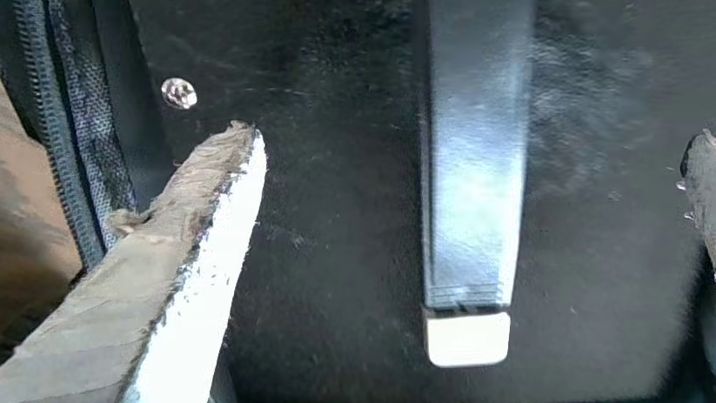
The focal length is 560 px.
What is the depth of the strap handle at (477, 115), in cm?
13.7
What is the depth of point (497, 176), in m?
0.14
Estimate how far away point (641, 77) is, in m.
0.15
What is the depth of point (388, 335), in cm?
18.6
